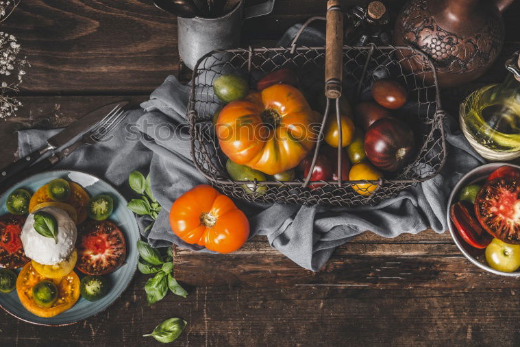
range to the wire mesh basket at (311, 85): 83 cm
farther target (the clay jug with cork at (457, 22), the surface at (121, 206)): The surface at (121, 206)
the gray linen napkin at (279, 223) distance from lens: 81 cm
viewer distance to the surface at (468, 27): 76 cm
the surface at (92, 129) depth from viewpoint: 91 cm
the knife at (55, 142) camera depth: 90 cm
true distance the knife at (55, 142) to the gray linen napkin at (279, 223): 35 cm
